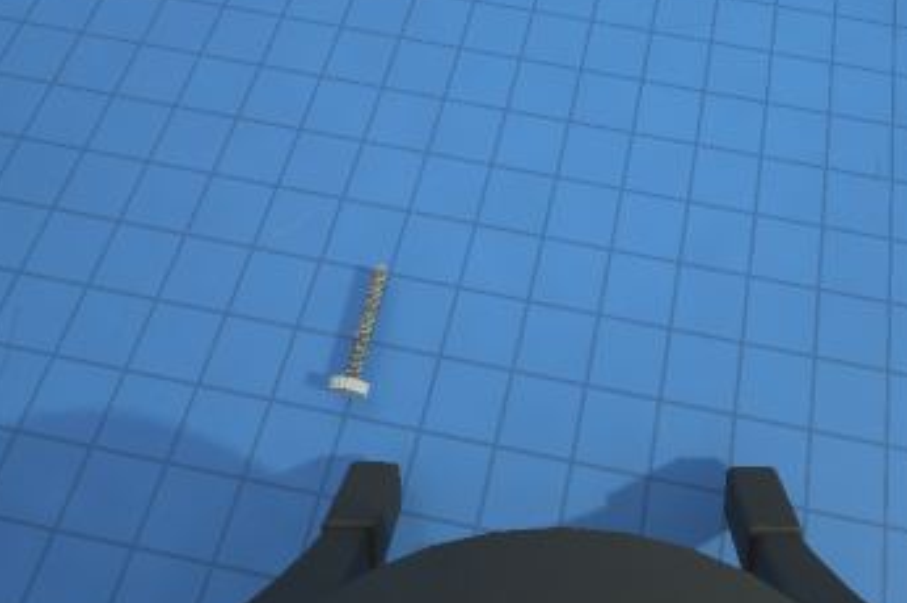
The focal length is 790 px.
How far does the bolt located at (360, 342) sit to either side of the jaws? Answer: Left: 3.9 centimetres.
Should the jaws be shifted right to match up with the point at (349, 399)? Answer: No.
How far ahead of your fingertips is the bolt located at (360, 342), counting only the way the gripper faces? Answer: 1.6 centimetres.
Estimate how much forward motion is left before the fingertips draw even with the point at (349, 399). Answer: 1.3 centimetres.
